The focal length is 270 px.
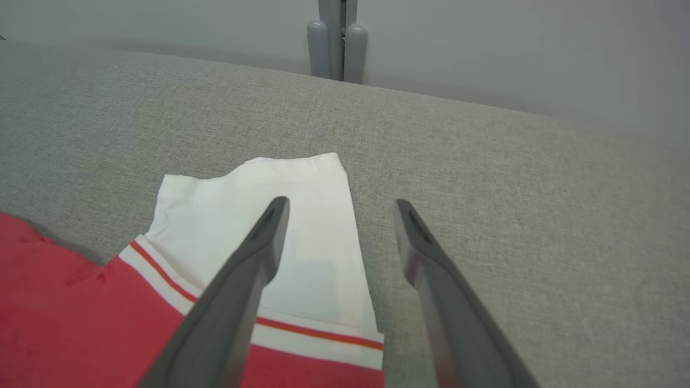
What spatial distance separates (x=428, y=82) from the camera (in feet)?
1.660

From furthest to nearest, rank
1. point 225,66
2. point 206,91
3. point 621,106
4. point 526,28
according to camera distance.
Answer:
point 621,106
point 526,28
point 225,66
point 206,91

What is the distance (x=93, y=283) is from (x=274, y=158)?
133 millimetres

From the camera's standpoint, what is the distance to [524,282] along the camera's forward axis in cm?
15.9

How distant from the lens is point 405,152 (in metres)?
0.200

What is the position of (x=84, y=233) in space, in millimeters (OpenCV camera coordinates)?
(-169, 28, 165)

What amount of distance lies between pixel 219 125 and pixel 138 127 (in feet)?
0.211

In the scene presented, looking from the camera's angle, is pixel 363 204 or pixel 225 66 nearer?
pixel 363 204

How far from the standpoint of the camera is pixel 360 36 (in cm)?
44.8

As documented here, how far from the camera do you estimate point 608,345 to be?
5.73 inches

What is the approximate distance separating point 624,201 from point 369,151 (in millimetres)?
195

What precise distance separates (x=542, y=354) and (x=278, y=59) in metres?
0.583

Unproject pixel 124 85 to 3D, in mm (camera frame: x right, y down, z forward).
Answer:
(-197, -95, 231)

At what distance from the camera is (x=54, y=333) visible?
138 mm

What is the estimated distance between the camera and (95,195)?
0.177 metres

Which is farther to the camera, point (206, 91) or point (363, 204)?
point (206, 91)

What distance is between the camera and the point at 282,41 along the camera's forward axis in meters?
0.491

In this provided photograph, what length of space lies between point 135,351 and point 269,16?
0.501 metres

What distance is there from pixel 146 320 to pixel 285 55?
1.668ft

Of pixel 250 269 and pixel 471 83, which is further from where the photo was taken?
pixel 471 83

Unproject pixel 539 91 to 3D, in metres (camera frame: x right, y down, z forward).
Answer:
(0.352, -0.178, 0.460)

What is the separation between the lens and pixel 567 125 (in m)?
0.224

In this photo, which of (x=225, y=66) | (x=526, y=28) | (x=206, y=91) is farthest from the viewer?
(x=526, y=28)
